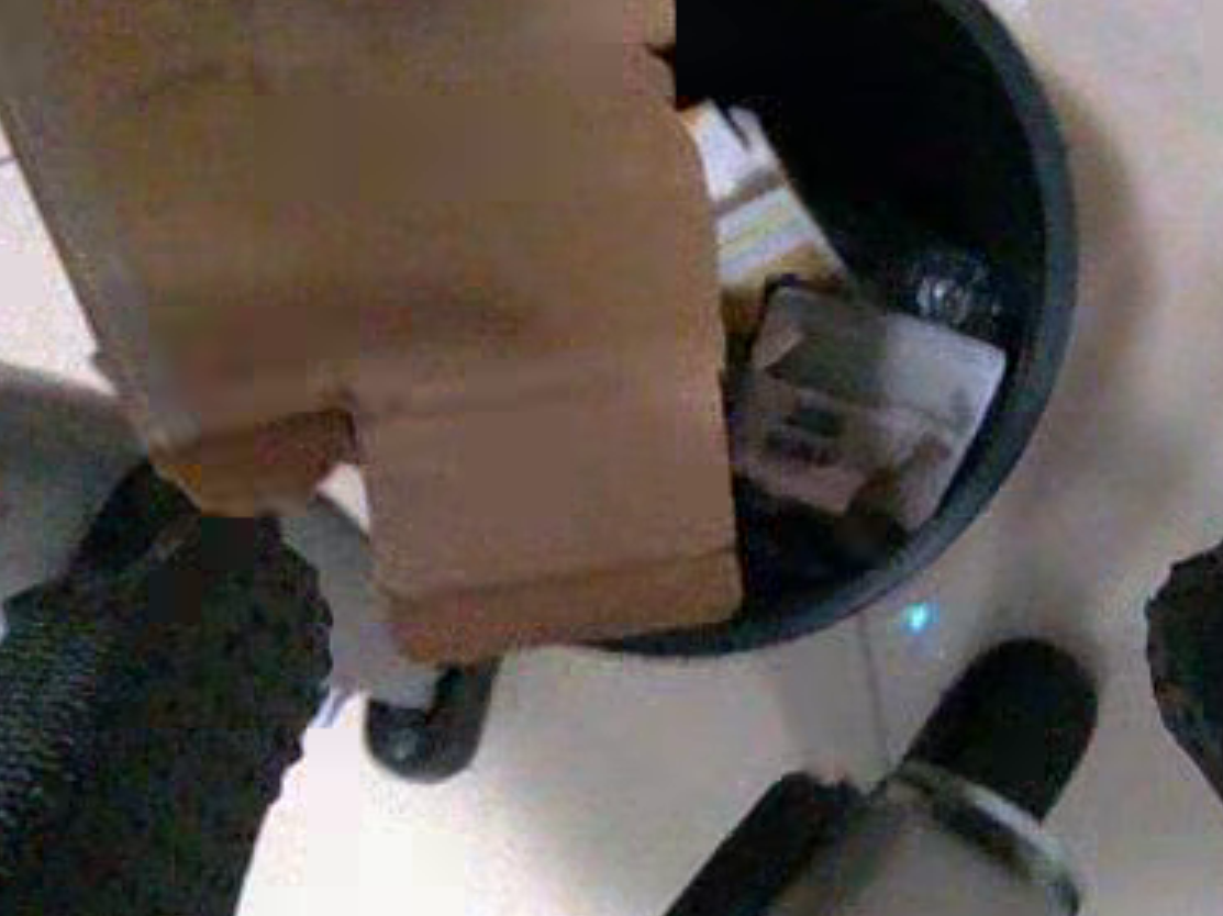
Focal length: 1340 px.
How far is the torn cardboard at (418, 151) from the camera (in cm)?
27.9
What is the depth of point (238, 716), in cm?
8.7
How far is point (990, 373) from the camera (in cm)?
57.2
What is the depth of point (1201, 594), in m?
0.098
